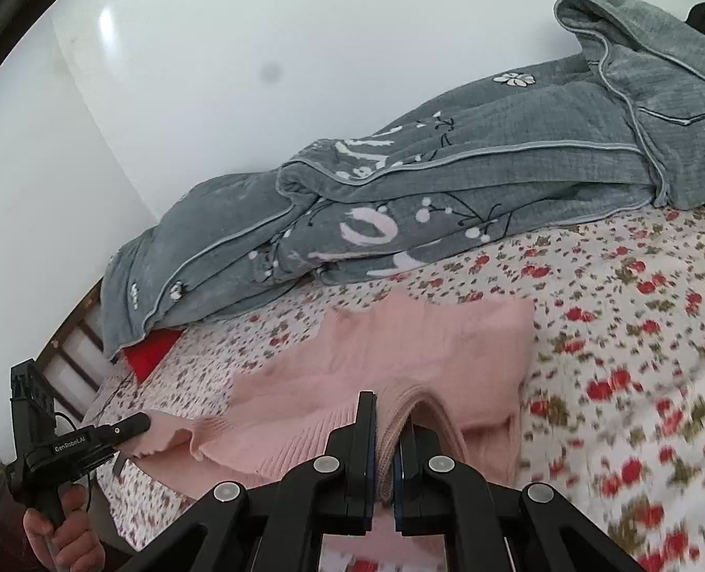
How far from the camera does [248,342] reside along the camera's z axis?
62.0 centimetres

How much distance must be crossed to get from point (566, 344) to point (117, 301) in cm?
111.3

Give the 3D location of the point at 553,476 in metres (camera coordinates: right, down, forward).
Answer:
(0.137, 0.130, 0.159)

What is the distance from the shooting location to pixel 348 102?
72.0cm

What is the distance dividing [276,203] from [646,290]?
0.64 m

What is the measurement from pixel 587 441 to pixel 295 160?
61.7 cm

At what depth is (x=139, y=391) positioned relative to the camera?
0.80 m

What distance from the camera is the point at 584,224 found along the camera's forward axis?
0.36m

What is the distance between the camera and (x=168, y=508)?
0.34 metres

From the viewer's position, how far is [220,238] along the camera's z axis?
0.65 meters

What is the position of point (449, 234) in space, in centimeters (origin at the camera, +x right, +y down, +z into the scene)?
(14.9, -8.3, 47.7)

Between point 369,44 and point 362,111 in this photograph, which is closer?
point 369,44

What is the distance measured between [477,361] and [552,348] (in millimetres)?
78

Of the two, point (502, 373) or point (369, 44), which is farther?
point (369, 44)

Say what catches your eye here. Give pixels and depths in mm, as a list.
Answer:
- pink garment [419,345]: 337 mm

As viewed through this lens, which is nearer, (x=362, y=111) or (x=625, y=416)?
(x=625, y=416)

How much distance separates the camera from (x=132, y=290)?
0.81m

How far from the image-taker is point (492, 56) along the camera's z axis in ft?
1.76
